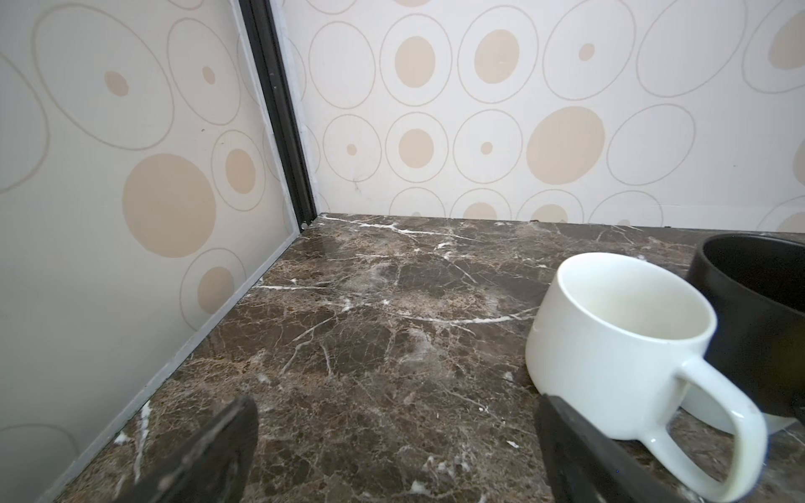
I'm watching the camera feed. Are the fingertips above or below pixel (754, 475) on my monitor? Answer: In the image, the fingertips are above pixel (754, 475).
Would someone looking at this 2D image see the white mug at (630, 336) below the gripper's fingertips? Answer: No.
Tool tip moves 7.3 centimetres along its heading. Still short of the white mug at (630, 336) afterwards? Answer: No
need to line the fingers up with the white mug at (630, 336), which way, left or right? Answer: Right for the white mug at (630, 336).
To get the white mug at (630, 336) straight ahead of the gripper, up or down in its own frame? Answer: The gripper should go down.
